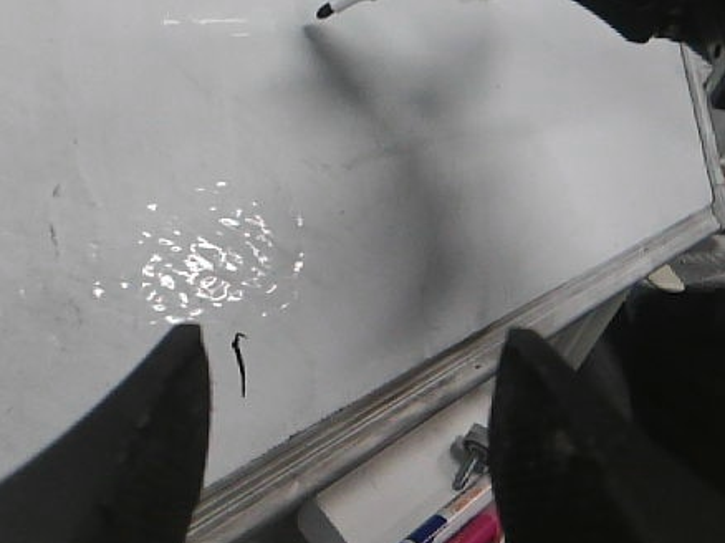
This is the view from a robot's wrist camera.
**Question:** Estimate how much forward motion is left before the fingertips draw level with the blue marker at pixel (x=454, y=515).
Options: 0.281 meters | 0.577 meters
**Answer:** 0.281 meters

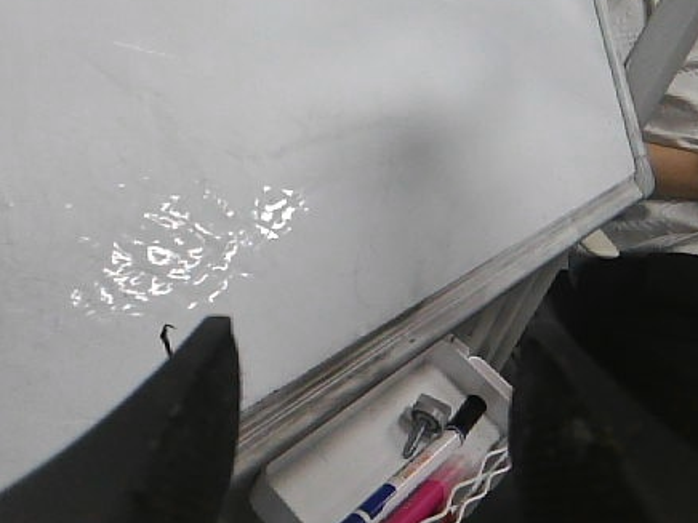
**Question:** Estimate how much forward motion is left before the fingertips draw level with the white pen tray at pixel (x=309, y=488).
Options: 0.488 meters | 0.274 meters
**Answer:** 0.274 meters

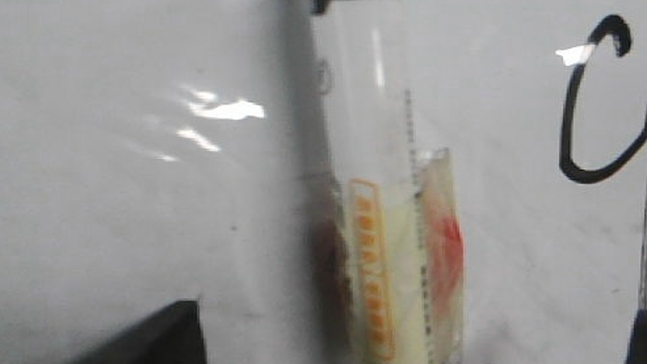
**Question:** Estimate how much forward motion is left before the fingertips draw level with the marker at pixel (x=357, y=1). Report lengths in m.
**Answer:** 0.008 meters

